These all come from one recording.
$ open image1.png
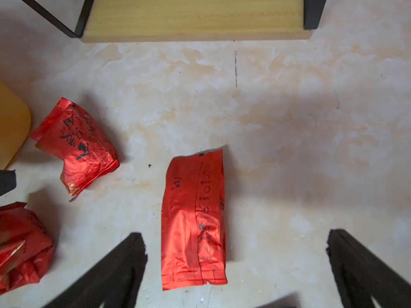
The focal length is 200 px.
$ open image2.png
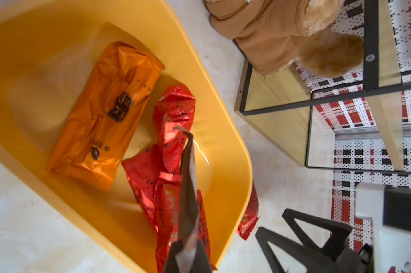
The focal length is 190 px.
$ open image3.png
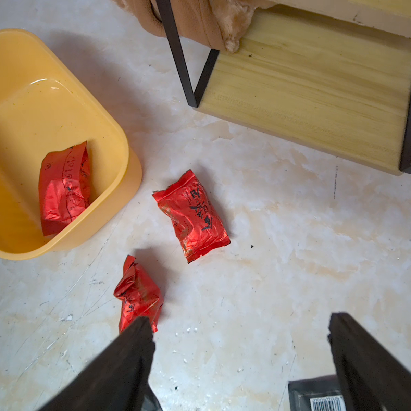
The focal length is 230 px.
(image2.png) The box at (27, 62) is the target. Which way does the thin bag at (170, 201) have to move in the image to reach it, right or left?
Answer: left
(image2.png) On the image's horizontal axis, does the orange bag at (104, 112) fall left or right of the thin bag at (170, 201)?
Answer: left
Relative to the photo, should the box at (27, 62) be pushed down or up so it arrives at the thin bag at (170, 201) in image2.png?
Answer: down
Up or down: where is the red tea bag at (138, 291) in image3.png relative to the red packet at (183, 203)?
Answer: down
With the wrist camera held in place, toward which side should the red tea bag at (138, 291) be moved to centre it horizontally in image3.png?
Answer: right
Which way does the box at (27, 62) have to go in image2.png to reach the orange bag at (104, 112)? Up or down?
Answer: down
